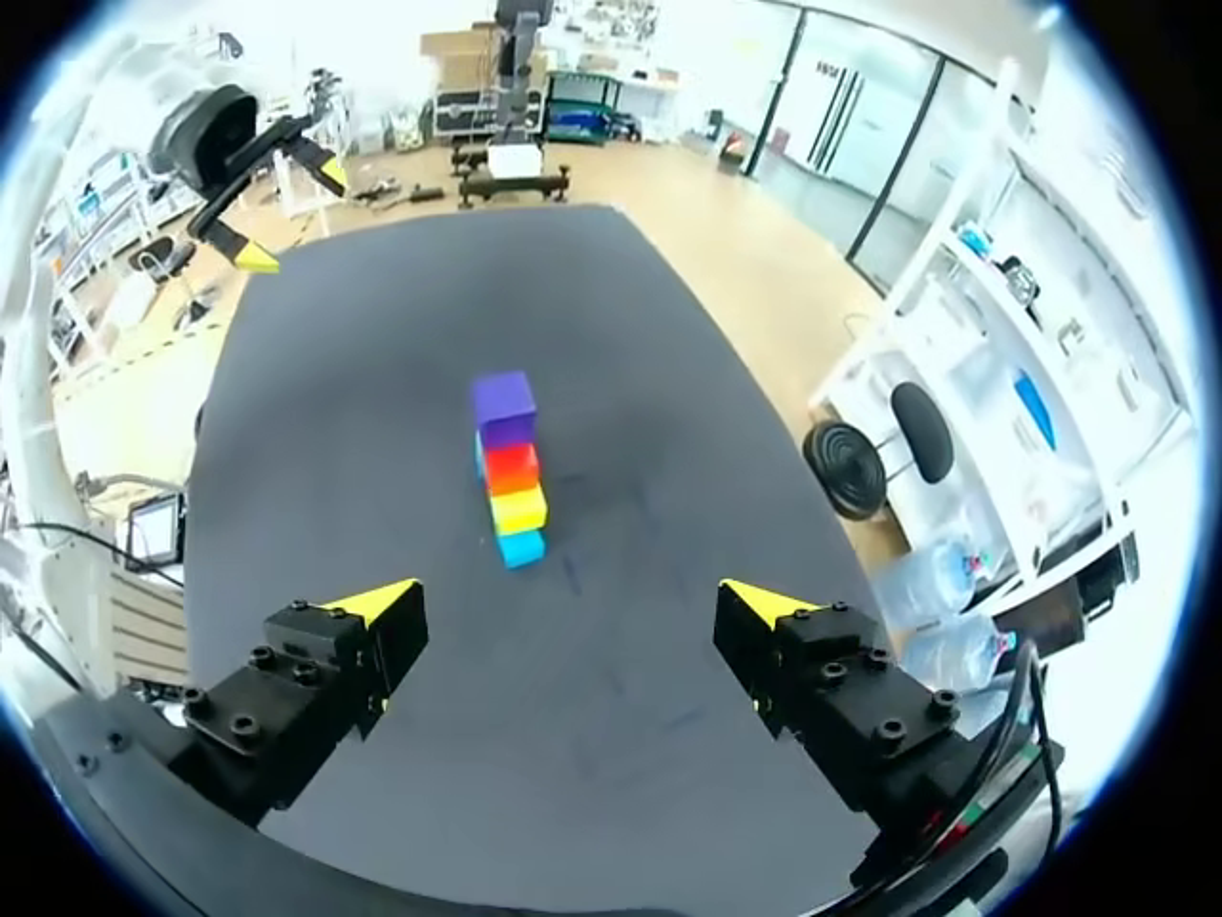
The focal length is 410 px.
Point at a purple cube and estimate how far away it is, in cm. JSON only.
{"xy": [503, 396], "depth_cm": 23.3}
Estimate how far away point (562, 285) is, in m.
0.515
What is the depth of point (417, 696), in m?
0.240
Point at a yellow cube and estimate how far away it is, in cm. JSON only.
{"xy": [520, 511], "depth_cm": 24.3}
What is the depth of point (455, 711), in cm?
24.0
